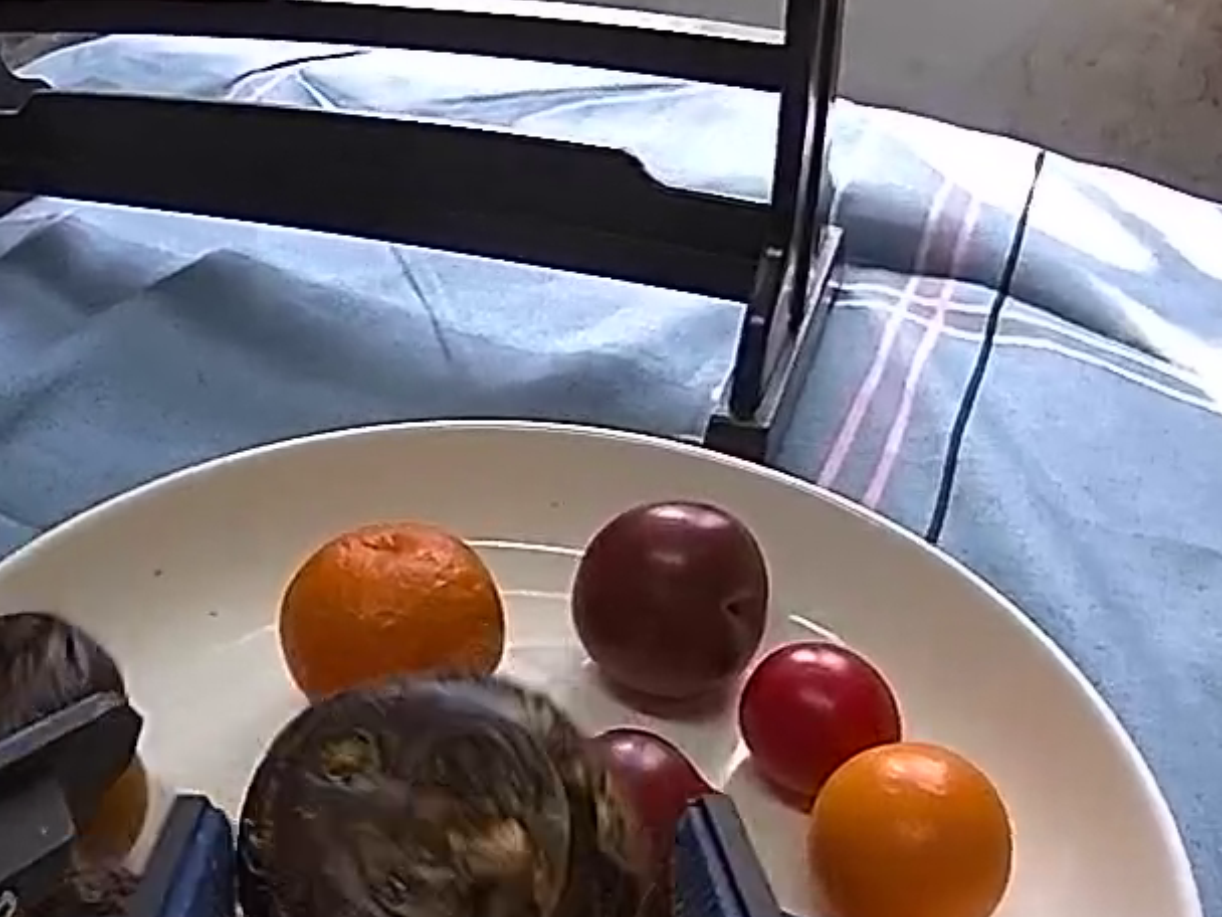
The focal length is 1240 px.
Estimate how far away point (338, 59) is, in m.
0.593
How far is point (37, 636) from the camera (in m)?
0.196
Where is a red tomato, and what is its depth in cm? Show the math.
Location: (812, 702)
Edge pixels: (750, 757), (874, 668)
Apparent size = sqrt((874 - 750)^2 + (757 - 668)^2) = 153 px
Actual size: about 3.0 cm
Distance from the camera = focal length * actual size / apparent size = 1240 * 3.0 / 153 = 24.3 cm
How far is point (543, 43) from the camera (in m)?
0.343
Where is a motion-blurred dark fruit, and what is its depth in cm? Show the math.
Location: (668, 584)
Edge pixels: (670, 503), (670, 706)
Apparent size = 706 - 503 = 203 px
Actual size: about 4.2 cm
Distance from the camera = focal length * actual size / apparent size = 1240 * 4.2 / 203 = 25.7 cm
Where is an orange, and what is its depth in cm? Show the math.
Location: (388, 602)
Edge pixels: (277, 620), (497, 591)
Apparent size = sqrt((497 - 277)^2 + (620 - 591)^2) = 222 px
Actual size: about 4.4 cm
Distance from the camera = focal length * actual size / apparent size = 1240 * 4.4 / 222 = 24.6 cm
